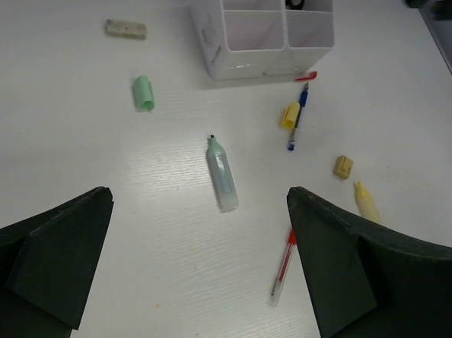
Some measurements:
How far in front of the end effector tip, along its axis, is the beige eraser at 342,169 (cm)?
Roughly 19.6 cm ahead of the tips.
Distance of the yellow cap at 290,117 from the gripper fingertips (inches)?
My estimate: 13.2 in.
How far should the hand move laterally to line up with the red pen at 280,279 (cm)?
For the red pen at 280,279: 9.5 cm right.
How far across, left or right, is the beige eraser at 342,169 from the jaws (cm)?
Should be 21.1 cm right.
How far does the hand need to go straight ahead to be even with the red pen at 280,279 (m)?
0.038 m in the pointing direction.
